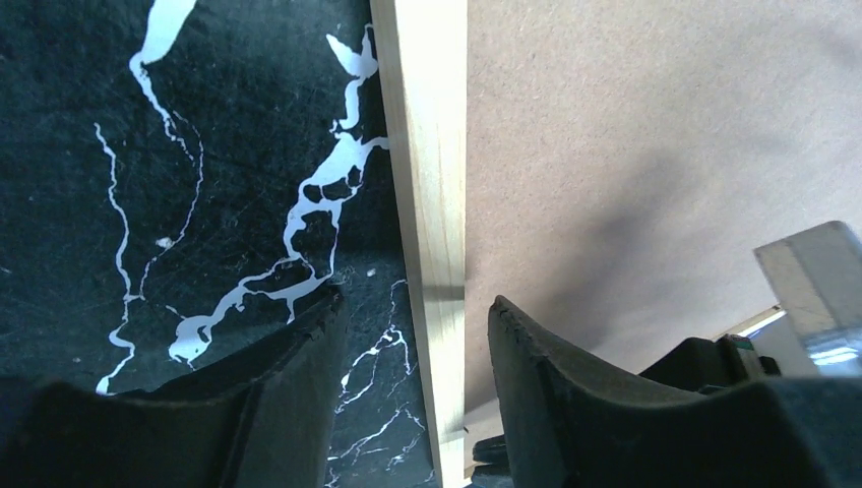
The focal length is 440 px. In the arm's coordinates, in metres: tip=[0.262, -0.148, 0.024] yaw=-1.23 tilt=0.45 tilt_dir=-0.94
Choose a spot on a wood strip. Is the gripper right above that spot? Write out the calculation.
Wood strip: pixel (420, 27)
Going straight down, the gripper lands at: (410, 291)
Error right in the picture ≈ 0.002 m
Error up in the picture ≈ 0.085 m
Picture right, in the arm's axes = (cos(yaw), sin(yaw)) = (cos(-1.23), sin(-1.23)) = (0.334, -0.942)
Picture up, in the arm's axes = (-sin(yaw), cos(yaw)) = (0.942, 0.334)
Move = error right × picture right + error up × picture up = 0.002 × (0.334, -0.942) + 0.085 × (0.942, 0.334) = (0.081, 0.027) m
Target = tip + move = (0.262, -0.148) + (0.081, 0.027) = (0.343, -0.121) m
Distance to move = √(0.081² + 0.027²) = 0.085 m
Lined up (within 0.02 m)? 0.085 ≥ 0.02, so no
